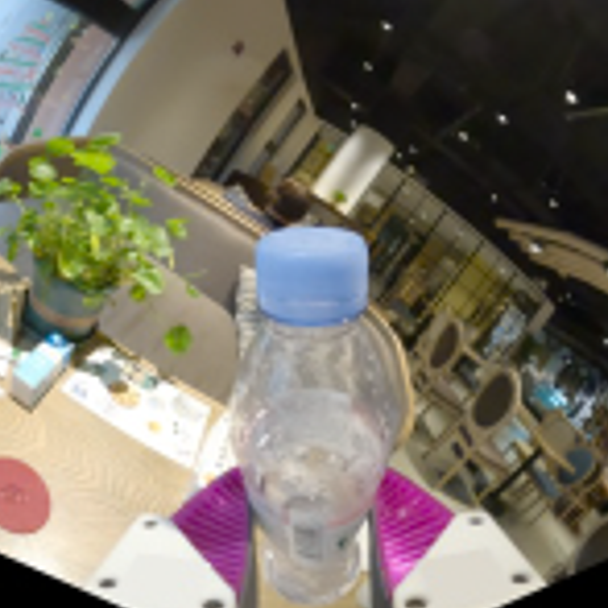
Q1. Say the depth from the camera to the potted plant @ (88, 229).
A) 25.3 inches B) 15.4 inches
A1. B) 15.4 inches

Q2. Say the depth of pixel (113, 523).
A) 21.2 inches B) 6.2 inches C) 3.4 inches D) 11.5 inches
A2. D) 11.5 inches

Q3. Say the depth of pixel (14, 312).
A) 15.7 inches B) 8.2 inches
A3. A) 15.7 inches

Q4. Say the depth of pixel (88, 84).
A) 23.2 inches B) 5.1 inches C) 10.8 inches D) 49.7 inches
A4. D) 49.7 inches

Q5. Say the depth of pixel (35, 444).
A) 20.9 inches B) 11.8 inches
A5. B) 11.8 inches

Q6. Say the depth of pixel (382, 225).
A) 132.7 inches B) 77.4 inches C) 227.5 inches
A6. C) 227.5 inches

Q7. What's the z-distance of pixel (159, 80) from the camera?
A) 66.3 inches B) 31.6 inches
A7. A) 66.3 inches

